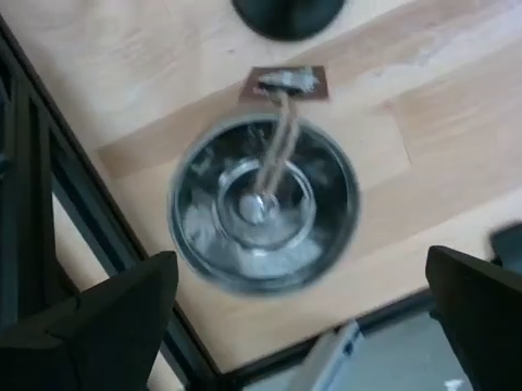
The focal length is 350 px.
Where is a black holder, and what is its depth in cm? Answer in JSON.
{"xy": [282, 20], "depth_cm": 19.2}
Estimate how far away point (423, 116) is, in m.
0.22
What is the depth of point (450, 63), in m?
0.21
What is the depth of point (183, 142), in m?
0.21
